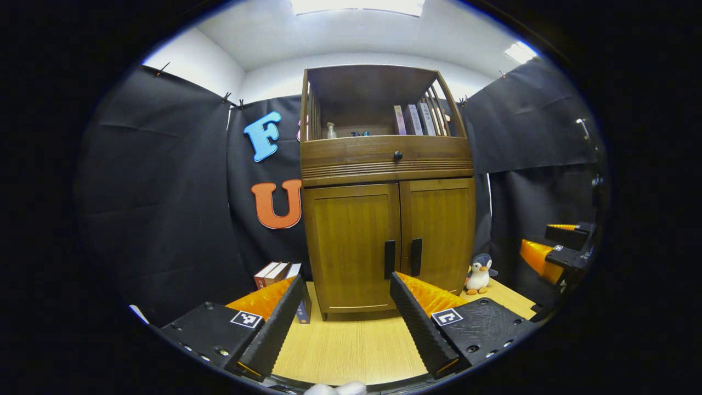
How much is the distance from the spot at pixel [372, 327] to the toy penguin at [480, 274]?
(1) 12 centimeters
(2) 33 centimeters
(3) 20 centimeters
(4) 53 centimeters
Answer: 4
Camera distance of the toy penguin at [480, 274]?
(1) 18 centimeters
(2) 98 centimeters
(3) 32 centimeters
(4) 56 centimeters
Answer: 4
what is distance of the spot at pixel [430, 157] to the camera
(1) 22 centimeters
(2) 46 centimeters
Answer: 2
